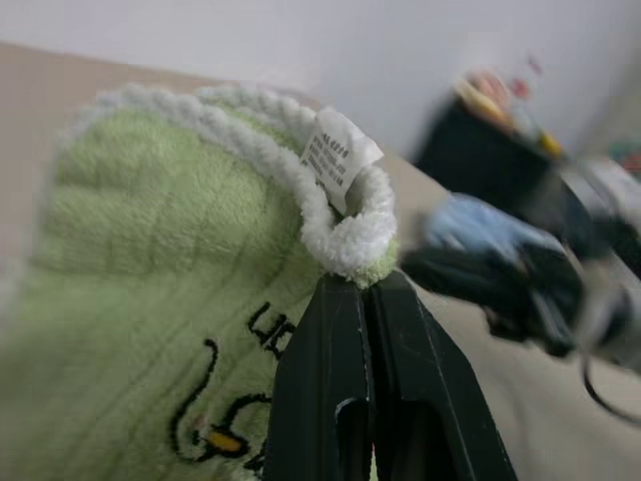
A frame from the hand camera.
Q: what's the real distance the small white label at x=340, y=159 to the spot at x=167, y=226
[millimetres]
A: 53 millimetres
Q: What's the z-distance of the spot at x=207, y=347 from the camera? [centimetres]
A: 10.7 centimetres
